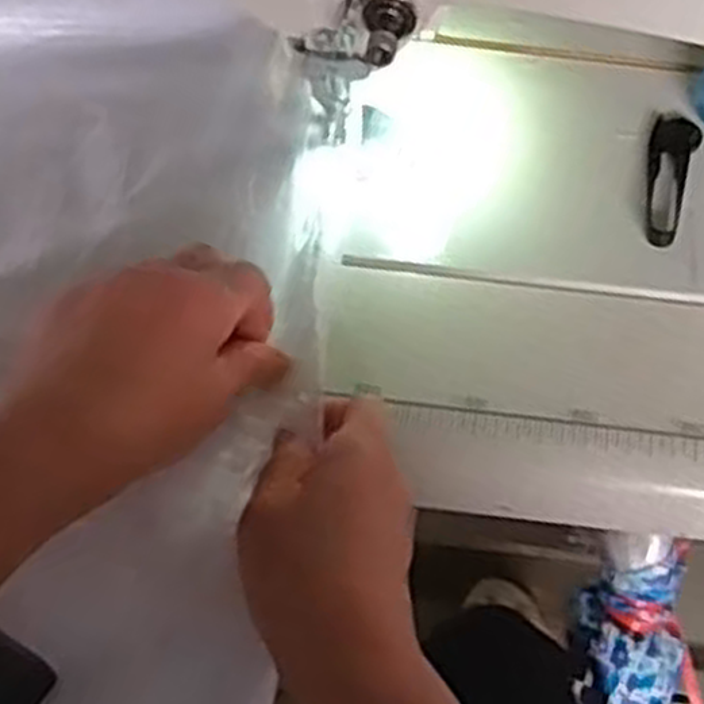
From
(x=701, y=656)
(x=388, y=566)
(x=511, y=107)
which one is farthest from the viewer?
(x=701, y=656)

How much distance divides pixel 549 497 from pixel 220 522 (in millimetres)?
148

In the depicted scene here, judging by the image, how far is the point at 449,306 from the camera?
53.3 centimetres

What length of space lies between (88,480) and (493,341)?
209mm

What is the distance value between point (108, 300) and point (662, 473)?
0.251 meters

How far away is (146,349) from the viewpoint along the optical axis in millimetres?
422

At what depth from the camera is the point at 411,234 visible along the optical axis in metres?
0.563

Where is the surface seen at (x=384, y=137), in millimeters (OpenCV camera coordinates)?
(19, -122, 599)

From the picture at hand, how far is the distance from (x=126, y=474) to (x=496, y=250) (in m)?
0.235

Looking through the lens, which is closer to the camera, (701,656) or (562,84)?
(562,84)

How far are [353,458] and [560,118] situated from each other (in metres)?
0.278

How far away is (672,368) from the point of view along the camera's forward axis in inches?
19.74

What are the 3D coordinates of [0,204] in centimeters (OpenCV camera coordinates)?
(-17.3, -7.5, 56.1)

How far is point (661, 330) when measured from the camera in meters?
0.512

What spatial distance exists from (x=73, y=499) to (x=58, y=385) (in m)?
0.042

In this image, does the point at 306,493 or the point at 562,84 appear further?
the point at 562,84

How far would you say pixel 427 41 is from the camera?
0.642 meters

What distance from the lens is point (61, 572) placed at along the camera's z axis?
1.479 ft

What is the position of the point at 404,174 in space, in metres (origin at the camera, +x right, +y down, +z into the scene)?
(0.030, -0.098, 0.584)

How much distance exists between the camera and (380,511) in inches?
16.57

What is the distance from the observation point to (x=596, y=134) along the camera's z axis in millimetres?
594

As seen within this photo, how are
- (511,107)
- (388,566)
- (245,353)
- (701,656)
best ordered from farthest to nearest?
(701,656) > (511,107) > (245,353) > (388,566)
